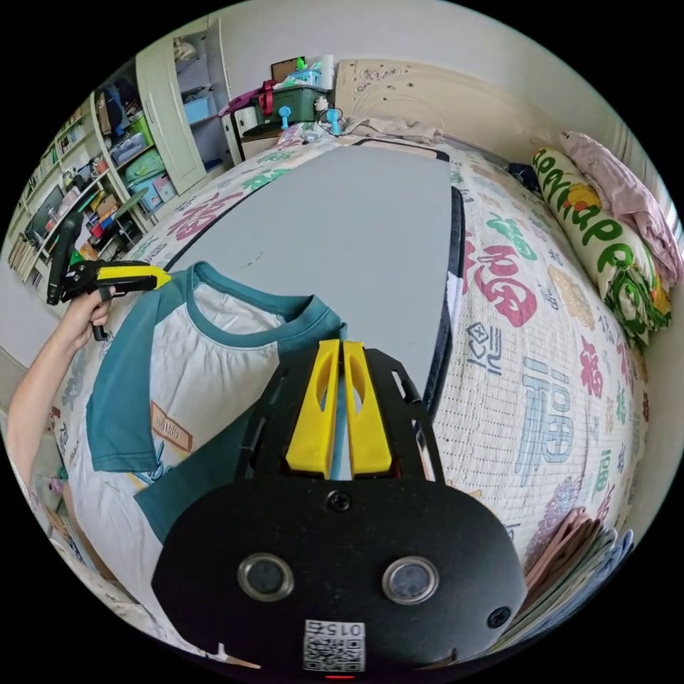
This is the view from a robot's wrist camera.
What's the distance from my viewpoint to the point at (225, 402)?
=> 19.9 centimeters.
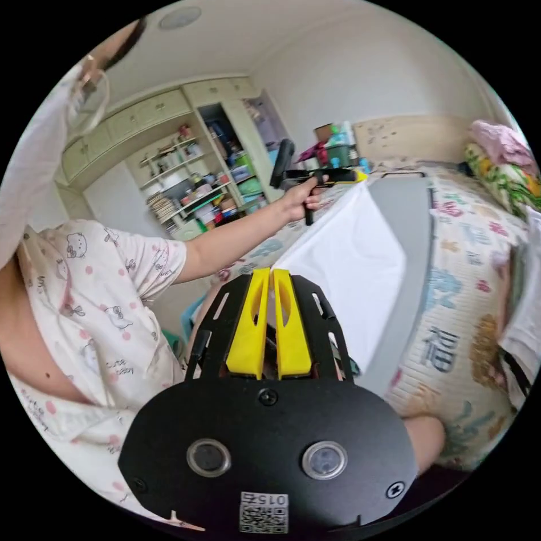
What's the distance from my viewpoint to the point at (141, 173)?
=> 201.5 centimeters.
